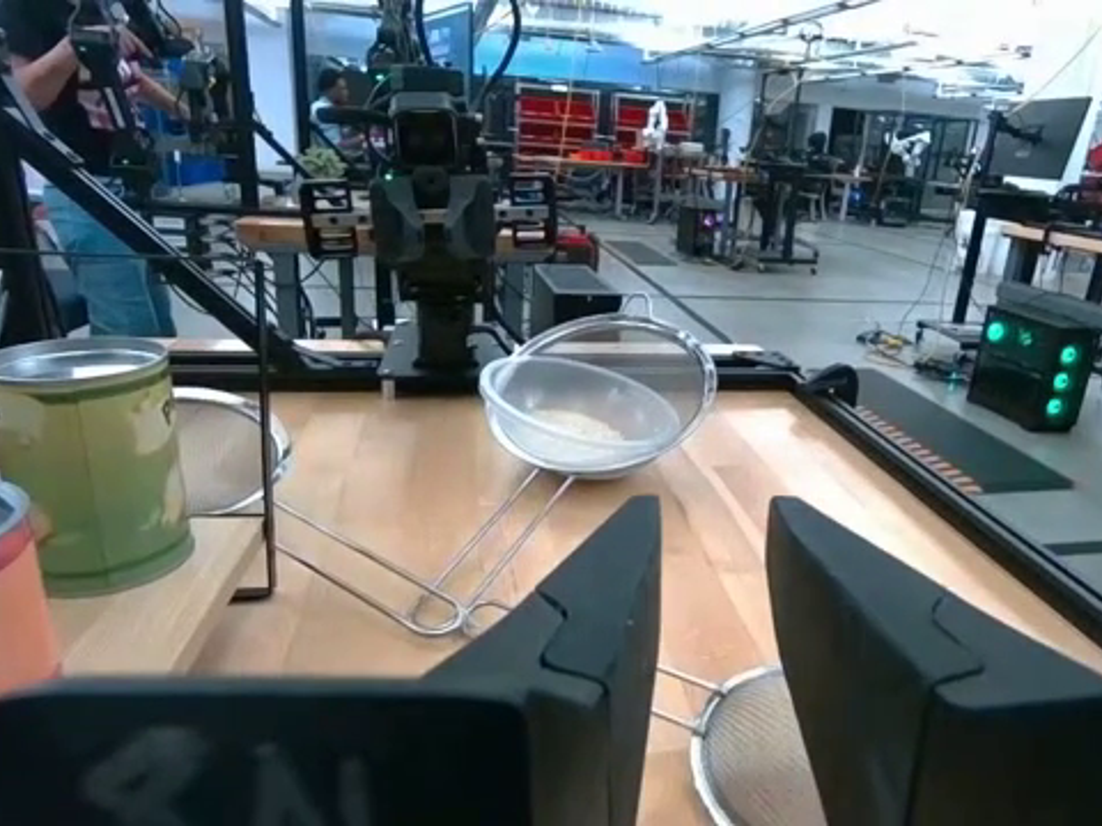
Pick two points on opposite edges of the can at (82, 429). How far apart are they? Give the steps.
True span ≈ 11.2 cm
Opposite edges: (67, 339), (109, 590)
Span in the image = √((109 − 67)² + (590 − 339)²) = 254 px
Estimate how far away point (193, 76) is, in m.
2.336
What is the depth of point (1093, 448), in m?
3.363
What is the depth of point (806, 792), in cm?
27.6
